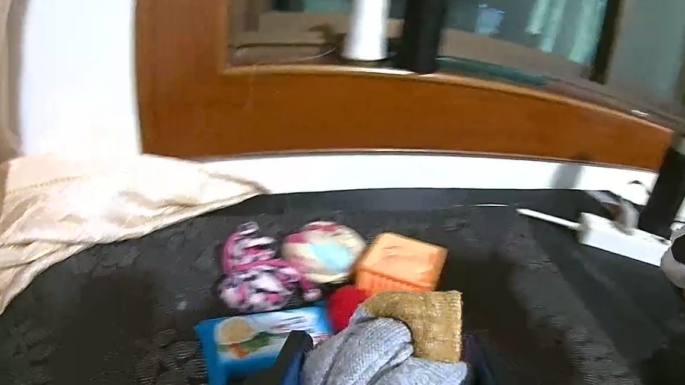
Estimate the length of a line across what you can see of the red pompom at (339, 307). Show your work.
True size ≈ 3.2 cm
Edge pixels: (329, 321), (356, 287)
Size in the image = √((356 - 329)² + (321 - 287)²) = 43 px
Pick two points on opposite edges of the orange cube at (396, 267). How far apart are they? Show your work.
True size ≈ 6.0 cm
Edge pixels: (362, 257), (437, 280)
Size in the image = √((437 - 362)² + (280 - 257)²) = 78 px
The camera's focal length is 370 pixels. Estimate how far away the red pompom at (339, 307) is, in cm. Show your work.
Distance from the camera = focal length × true size / size in the image = 370 × 3.2 / 43 = 27.5 cm
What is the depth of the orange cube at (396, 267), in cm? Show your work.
Distance from the camera = focal length × true size / size in the image = 370 × 6.0 / 78 = 28.5 cm
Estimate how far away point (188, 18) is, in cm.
29.6
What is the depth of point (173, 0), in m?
0.278
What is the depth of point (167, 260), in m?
0.312
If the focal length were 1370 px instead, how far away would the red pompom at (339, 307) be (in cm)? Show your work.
Distance from the camera = focal length × true size / size in the image = 1370 × 3.2 / 43 = 102.0 cm
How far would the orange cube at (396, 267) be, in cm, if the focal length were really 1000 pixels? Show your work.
Distance from the camera = focal length × true size / size in the image = 1000 × 6.0 / 78 = 76.9 cm
